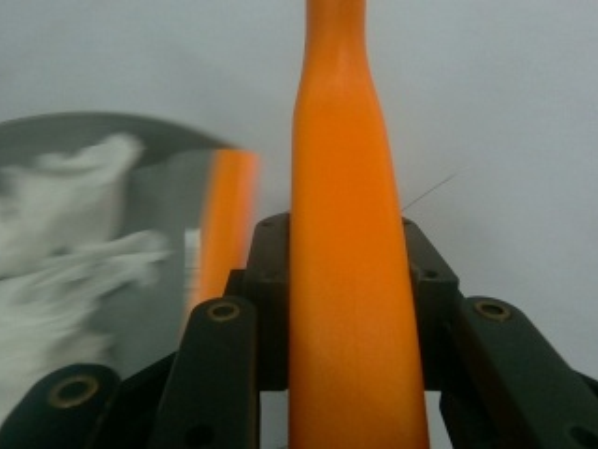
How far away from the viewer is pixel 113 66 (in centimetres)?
21.7

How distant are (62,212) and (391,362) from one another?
0.15m

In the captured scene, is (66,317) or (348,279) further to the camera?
(66,317)

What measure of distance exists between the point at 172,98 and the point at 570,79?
0.623 ft

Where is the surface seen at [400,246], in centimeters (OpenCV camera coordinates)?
(2.1, 0.4, 8.2)

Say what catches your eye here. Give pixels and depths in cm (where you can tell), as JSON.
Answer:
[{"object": "orange handle", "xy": [350, 216], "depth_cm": 8.3}, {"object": "dustpan", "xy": [14, 148]}]

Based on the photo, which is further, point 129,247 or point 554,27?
point 554,27

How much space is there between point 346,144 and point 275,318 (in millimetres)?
41

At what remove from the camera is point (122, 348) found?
141 millimetres

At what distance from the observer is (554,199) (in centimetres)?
16.0

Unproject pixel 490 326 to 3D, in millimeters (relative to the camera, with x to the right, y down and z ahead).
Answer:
(32, 17, 67)

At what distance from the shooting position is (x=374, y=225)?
3.24 inches

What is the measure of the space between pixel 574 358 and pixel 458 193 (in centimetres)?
6.9

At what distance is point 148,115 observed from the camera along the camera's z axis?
19.7 cm

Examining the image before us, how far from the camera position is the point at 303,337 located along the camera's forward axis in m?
0.07

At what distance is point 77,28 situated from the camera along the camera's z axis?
236mm

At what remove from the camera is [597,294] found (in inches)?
5.54

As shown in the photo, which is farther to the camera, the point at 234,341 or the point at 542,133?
the point at 542,133
